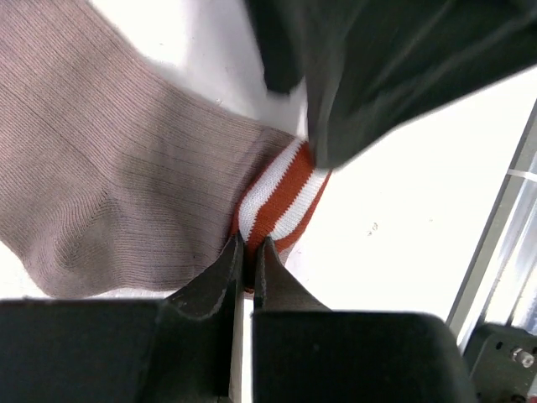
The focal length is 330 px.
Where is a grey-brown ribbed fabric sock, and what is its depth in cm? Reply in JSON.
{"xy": [126, 172], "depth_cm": 13.4}
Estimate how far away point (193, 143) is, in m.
0.143
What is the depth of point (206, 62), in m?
0.138
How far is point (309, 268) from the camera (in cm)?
17.7
